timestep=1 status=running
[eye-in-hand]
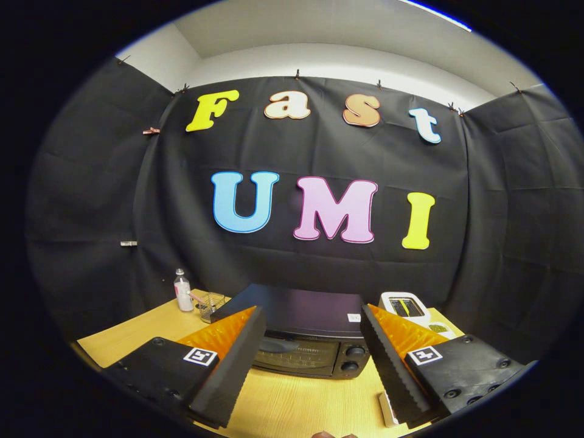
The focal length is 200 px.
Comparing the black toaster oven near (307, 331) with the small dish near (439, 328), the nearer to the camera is the black toaster oven.
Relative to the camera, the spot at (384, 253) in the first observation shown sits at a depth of 822 millimetres.
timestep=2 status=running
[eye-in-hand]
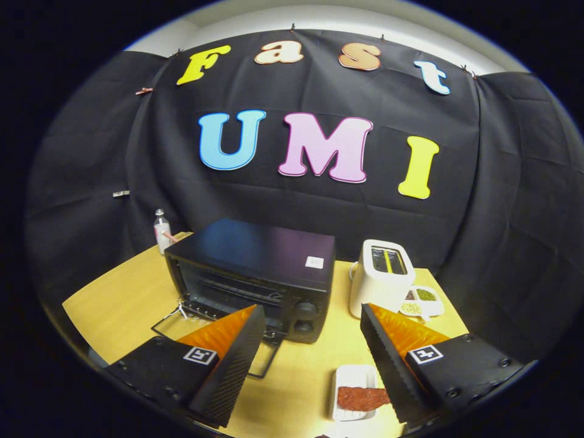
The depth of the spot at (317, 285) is 281 millimetres.
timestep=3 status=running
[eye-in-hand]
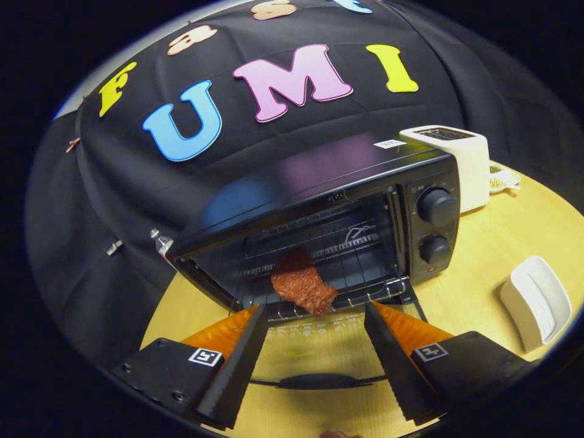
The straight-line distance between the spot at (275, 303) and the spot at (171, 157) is 739 millimetres.
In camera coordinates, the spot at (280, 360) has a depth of 202 millimetres.
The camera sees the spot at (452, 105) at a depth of 509 millimetres.
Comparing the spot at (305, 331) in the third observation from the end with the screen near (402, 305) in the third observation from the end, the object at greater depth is the screen near (402, 305) in the third observation from the end.
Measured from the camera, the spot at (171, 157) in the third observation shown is 647 millimetres away.
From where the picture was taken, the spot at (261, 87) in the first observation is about 913 millimetres away.
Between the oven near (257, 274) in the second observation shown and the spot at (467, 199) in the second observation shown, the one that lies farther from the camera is the spot at (467, 199) in the second observation shown.
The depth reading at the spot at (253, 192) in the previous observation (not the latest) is 841 millimetres.
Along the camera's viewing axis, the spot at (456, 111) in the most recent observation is 520 millimetres out.
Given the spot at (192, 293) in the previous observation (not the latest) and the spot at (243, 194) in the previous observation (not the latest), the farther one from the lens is the spot at (243, 194) in the previous observation (not the latest).
